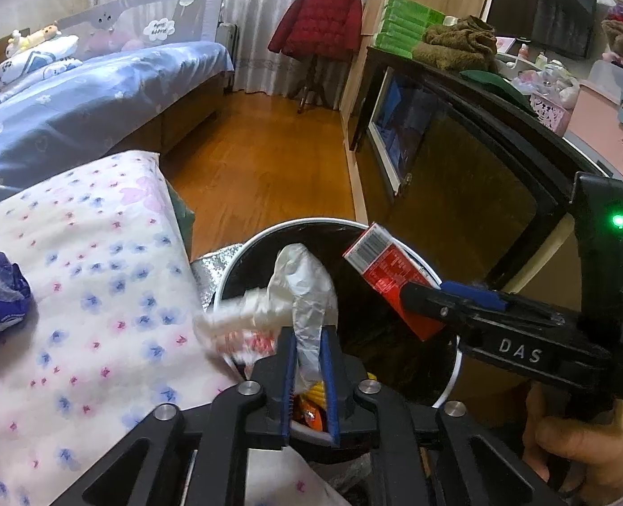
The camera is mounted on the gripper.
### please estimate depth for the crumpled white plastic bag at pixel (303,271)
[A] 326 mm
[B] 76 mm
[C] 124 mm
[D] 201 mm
C

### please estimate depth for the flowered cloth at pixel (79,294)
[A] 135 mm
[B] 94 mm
A

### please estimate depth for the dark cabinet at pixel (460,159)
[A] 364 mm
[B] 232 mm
A

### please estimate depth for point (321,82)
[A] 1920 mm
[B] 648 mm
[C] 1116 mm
A

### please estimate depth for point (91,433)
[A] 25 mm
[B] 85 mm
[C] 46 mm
B

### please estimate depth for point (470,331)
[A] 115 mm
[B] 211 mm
A

